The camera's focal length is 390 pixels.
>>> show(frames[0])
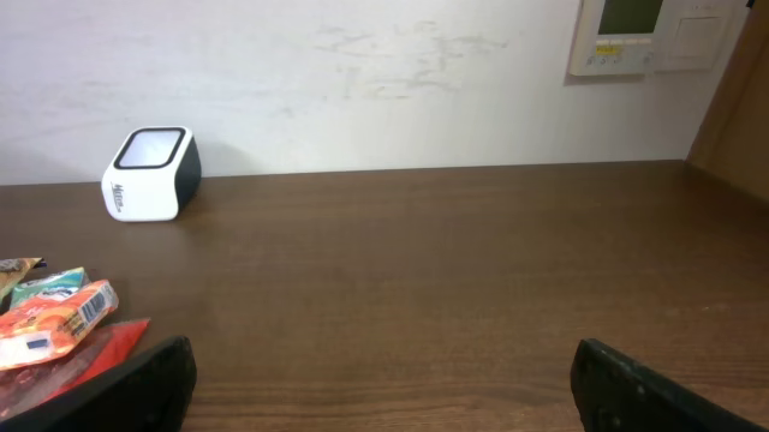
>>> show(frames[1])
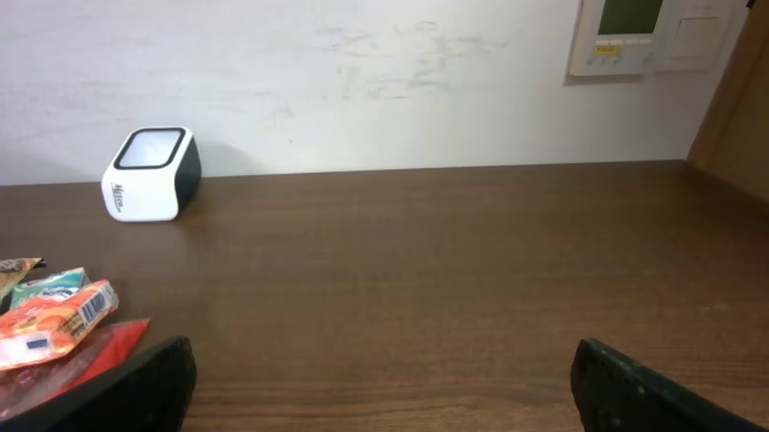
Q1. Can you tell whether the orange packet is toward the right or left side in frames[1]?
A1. Left.

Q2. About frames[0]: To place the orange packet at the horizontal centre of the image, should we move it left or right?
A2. Right.

